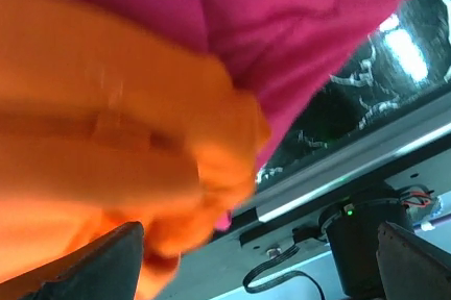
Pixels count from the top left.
Operator: Please report the left/right offset of the orange cloth @ (61, 156) from the gripper. Answer in centimeters.
Robot: left 5.8 centimeters
Operator: Test item: indicate whether the magenta cloth @ (290, 8) is located left or right of the gripper.
Robot: right
Operator: How much more must the gripper move forward for its fingers to be level with the magenta cloth @ (290, 8), in centimeters?
Robot: 4.8 centimeters
